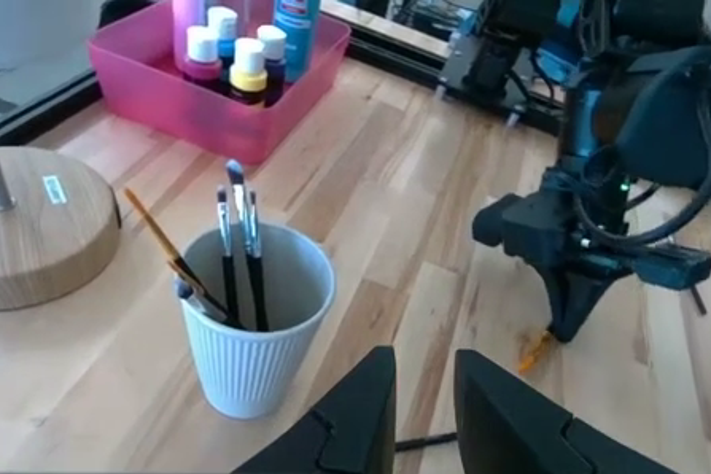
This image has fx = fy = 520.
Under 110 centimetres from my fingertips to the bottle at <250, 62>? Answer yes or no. yes
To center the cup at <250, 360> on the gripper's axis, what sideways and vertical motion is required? 7.7 centimetres left, 6.9 centimetres down
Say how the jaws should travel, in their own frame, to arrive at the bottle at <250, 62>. 12.8 centimetres left, 9.1 centimetres up, 41.2 centimetres forward
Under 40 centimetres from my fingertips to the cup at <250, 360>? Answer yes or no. yes
